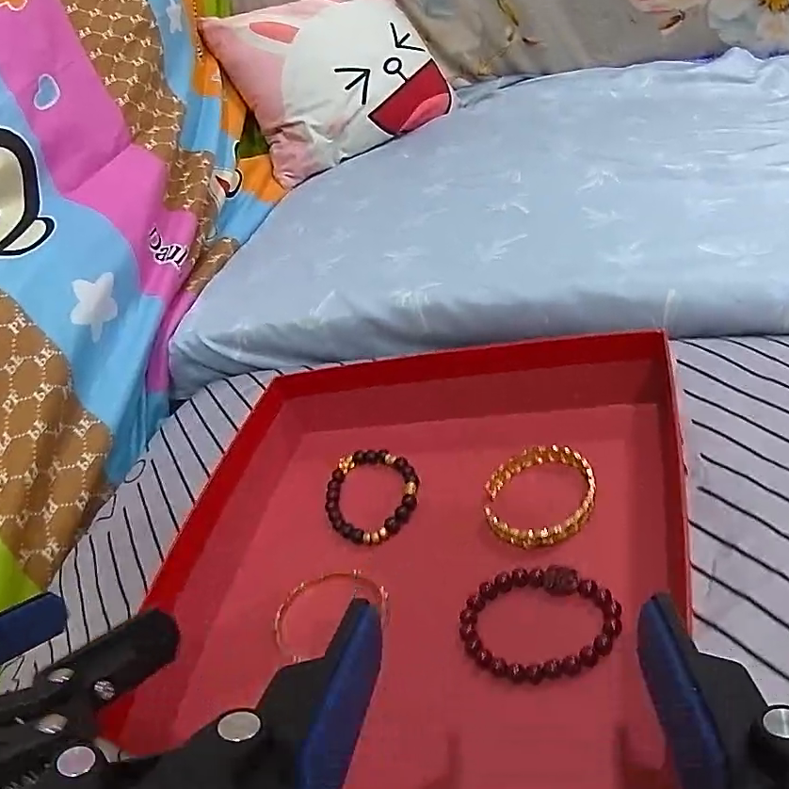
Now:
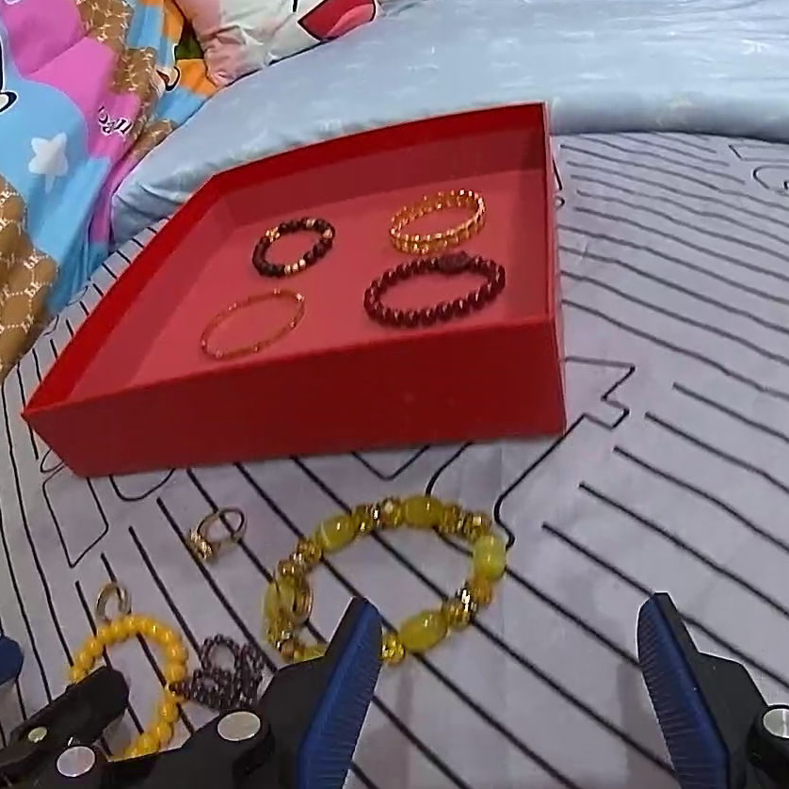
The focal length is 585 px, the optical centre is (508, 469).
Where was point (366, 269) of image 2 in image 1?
[459, 556]
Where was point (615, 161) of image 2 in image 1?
[742, 394]
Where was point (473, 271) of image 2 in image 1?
[583, 597]
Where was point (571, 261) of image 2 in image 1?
[698, 589]
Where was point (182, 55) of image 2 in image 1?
[244, 152]
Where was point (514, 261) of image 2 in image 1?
[632, 582]
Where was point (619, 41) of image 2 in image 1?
[729, 180]
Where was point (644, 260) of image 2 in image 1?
[778, 593]
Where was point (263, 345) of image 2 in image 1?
hidden
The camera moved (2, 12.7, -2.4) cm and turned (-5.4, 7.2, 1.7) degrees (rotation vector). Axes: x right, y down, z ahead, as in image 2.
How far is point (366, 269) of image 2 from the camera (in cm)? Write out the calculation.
Same point in image 1: (459, 556)
Lens distortion: too large to triangulate
Depth by eye: about 29.6 cm
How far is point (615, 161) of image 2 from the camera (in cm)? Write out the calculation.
Same point in image 1: (742, 394)
Lens distortion: too large to triangulate
Depth by eye: about 33.8 cm
